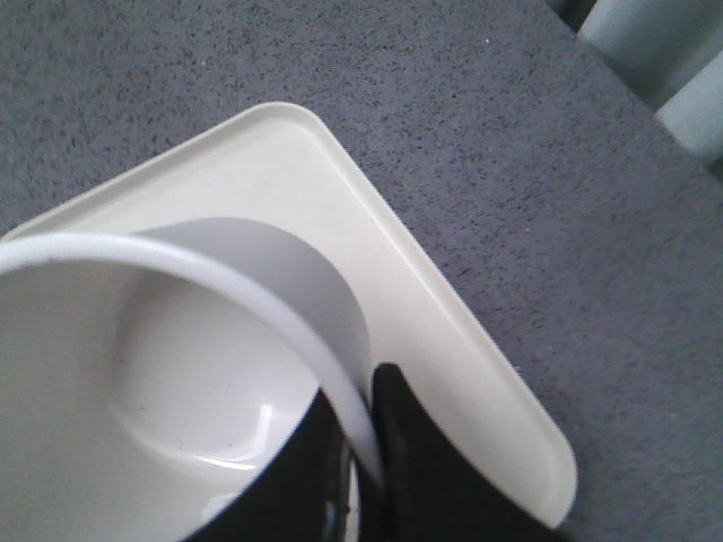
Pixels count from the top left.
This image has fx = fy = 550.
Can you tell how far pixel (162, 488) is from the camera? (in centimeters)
15.6
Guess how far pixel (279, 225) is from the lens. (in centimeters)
34.3
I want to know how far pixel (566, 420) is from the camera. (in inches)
12.6
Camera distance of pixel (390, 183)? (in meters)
0.362
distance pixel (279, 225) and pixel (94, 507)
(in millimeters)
220
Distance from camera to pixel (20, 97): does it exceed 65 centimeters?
no
